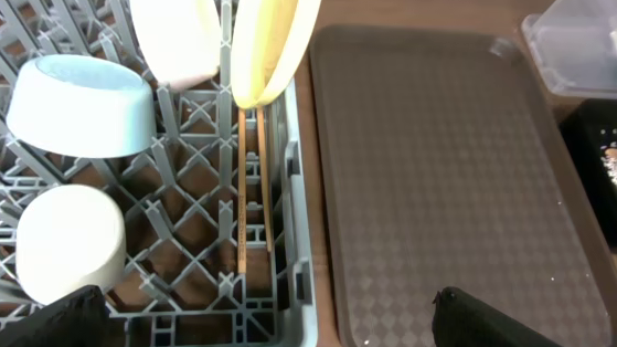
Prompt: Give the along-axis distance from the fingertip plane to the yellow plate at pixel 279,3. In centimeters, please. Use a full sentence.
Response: In the gripper's forward direction, the gap from the tips to the yellow plate at pixel 279,3 measures 23.5 centimeters.

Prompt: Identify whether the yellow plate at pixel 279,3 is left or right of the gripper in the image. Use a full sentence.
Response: For alignment with the yellow plate at pixel 279,3, the direction of travel is right.

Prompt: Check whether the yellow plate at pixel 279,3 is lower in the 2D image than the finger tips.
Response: No.

